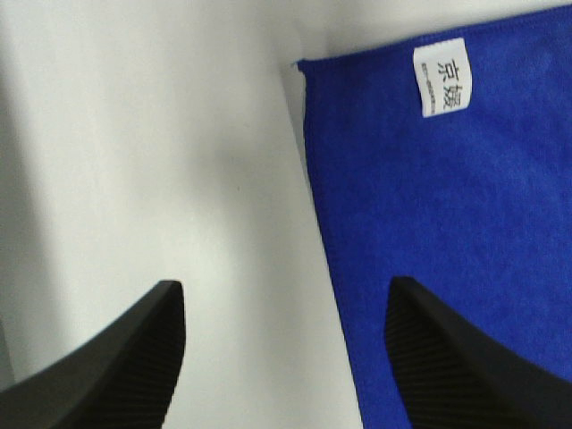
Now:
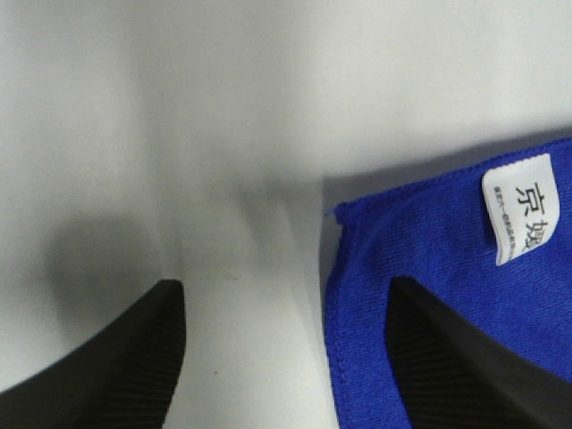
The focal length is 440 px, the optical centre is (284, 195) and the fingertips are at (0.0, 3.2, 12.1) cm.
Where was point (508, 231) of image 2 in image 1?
[429, 91]
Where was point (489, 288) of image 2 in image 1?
[425, 140]
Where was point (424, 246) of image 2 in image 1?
[375, 107]
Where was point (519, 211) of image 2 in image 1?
[439, 78]
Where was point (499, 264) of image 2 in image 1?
[425, 116]
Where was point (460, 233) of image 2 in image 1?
[400, 98]
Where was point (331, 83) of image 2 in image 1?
out of view
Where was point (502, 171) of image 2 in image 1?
[427, 50]
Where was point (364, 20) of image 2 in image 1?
out of view
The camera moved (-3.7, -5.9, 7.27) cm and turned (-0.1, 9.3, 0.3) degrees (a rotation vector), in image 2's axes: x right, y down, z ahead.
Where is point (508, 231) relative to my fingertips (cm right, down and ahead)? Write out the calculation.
Same point in image 1: (429, 91)
Lens distortion: small
With the camera's turn undone = (429, 91) rotated by (0.1, -9.3, -0.3) degrees = (353, 94)
Disparity in x = 353 − 508 = -155 px
Pixels from centre = 353 − 284 = 69 px
Depth = (focal length × move right − pixels from centre × move ahead) ÷ disparity = (440 × (-3.7) − 69 × 7.27) ÷ (-155) = (-1628 − 501.63) ÷ (-155) = -2129.63 ÷ (-155) = 13.7 cm
Right of the camera = (x − centre x) × depth ÷ focal length = (508 − 284) × 13.7 ÷ 440 = 7.0 cm
Down from the camera = (y − centre y) × depth ÷ focal length = (231 − 195) × 13.7 ÷ 440 = 1.1 cm
Offset = (right, down, depth) − fingertips = (7.0, 1.1, 13.7) − (0.0, 3.2, 12.1) = (7.0, -2.1, 1.6) cm
Between the fingers? no
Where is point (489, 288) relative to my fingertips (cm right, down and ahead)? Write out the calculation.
Same point in image 1: (425, 140)
Lens distortion: small
With the camera's turn undone = (425, 140) rotated by (0.1, -9.3, -0.3) degrees = (349, 141)
Disparity in y = 141 − 288 = -147 px
Pixels from centre = 141 − 195 = -54 px
Depth = (focal length × move down − pixels from centre × move ahead) ÷ disparity = (440 × (-5.9) − (-54) × 7.27) ÷ (-147) = (-2596 − (-392.58)) ÷ (-147) = -2203.42 ÷ (-147) = 15.0 cm
Right of the camera = (x − centre x) × depth ÷ focal length = (489 − 284) × 15.0 ÷ 440 = 7.0 cm
Down from the camera = (y − centre y) × depth ÷ focal length = (288 − 195) × 15.0 ÷ 440 = 3.2 cm
Offset = (right, down, depth) − fingertips = (7.0, 3.2, 15.0) − (0.0, 3.2, 12.1) = (7.0, 0.0, 2.9) cm
Between the fingers? no
